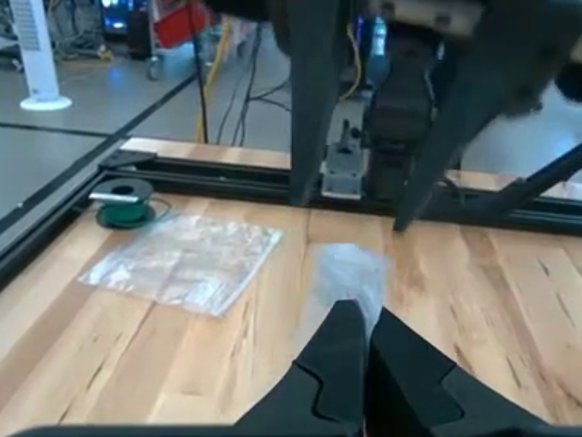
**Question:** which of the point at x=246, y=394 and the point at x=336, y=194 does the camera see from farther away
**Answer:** The point at x=336, y=194.

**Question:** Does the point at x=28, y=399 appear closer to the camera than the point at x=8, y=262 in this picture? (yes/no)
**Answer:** Yes.

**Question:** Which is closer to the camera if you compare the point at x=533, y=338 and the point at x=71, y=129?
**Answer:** The point at x=533, y=338.

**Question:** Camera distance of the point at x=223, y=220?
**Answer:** 60.1cm.

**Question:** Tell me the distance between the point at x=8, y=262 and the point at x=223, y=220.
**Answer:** 22.7cm.

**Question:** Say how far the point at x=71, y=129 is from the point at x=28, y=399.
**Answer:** 278.9cm.

